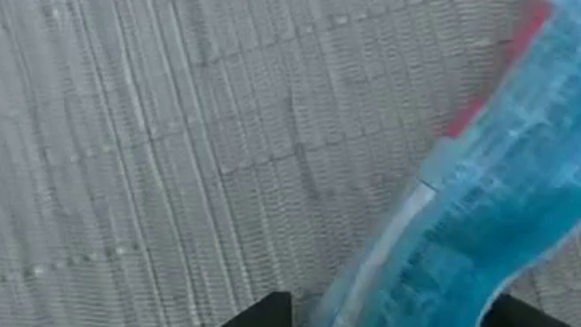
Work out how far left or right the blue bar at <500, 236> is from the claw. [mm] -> The sideways correction needed to align the end effector with the blue bar at <500, 236> is 19 mm to the right.
